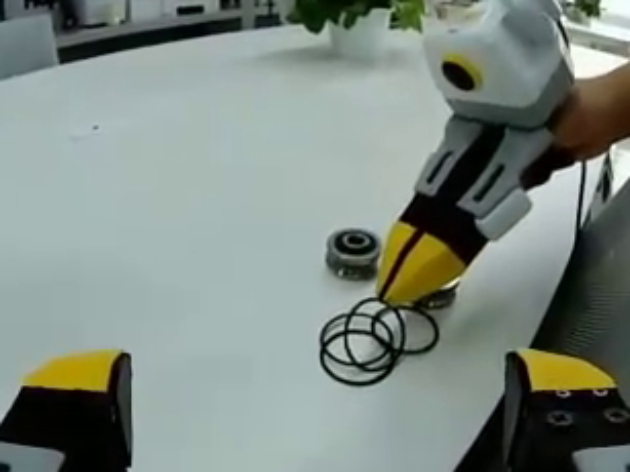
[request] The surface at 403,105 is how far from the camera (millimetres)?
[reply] 661 mm
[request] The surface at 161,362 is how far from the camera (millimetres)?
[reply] 246 mm
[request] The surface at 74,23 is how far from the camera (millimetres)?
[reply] 2012 mm
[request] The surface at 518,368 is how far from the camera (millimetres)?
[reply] 101 mm
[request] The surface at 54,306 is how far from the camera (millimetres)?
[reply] 274 mm
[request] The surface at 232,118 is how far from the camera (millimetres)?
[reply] 598 mm
